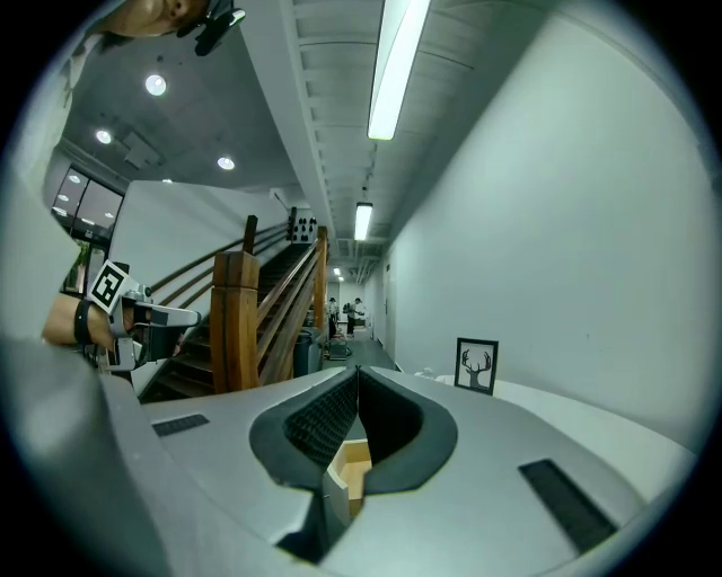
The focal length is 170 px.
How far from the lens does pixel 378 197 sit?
237.3 cm

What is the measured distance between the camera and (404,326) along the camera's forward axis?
2363 mm

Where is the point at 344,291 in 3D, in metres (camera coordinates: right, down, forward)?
(-0.389, 0.167, 4.246)

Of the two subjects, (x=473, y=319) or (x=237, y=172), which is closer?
(x=473, y=319)

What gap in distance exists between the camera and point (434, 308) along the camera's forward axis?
1.473 meters

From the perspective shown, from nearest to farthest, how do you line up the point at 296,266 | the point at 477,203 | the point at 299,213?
the point at 477,203 < the point at 296,266 < the point at 299,213

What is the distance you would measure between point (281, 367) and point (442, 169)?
223.8cm

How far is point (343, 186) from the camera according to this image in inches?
83.18

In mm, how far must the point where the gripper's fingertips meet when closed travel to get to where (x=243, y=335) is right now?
744

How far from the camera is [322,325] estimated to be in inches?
103.47

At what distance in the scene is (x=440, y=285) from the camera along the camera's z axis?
1.375m

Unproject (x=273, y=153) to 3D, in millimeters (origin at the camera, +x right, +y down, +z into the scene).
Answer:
(-1177, -1784, 1832)

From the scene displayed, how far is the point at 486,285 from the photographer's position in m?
0.822

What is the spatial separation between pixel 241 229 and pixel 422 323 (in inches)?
126.01

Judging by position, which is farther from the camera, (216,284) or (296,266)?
(296,266)

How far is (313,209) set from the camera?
2.300 meters

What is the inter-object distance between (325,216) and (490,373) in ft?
8.878

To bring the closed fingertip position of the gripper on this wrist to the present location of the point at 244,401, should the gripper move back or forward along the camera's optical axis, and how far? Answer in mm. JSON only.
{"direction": "back", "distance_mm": 55}

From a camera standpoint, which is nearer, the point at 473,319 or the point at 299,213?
the point at 473,319

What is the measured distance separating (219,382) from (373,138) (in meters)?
1.724

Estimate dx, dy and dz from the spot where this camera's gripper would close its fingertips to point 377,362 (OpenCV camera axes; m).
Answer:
(0.327, 1.396, 2.894)

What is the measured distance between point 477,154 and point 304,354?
7.847 ft

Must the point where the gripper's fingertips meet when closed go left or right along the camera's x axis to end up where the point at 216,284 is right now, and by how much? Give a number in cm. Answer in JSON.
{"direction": "left", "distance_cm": 62.2}

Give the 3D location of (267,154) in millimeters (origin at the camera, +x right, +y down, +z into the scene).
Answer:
(-1263, -1782, 1830)

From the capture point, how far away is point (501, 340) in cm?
68.2

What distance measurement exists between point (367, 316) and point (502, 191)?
4.019 m

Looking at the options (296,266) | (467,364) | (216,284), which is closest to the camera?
(467,364)
